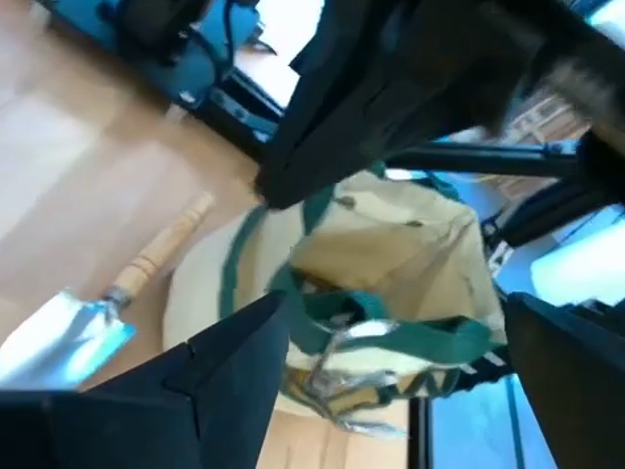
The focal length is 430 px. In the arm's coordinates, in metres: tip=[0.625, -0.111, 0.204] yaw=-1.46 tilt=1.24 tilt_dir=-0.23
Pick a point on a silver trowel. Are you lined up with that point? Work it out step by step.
Silver trowel: at (66, 341)
Where the gripper would land if lowered vertically: (103, 463)
Gap right in the picture ≈ -0.042 m
Gap up in the picture ≈ 0.050 m
Picture right, in the arm's axes = (cos(yaw), sin(yaw)) = (cos(-1.46), sin(-1.46)) = (0.111, -0.994)
Picture up, in the arm's axes = (-sin(yaw), cos(yaw)) = (0.994, 0.111)
Move = gap right × picture right + gap up × picture up = -0.042 × (0.111, -0.994) + 0.050 × (0.994, 0.111) = (0.045, 0.047) m
New position = tip + move = (0.625, -0.111) + (0.045, 0.047) = (0.670, -0.064) m
Length of the move = √(0.045² + 0.047²) = 0.065 m
Lined up (within 0.02 m)? 0.065 ≥ 0.02, so no
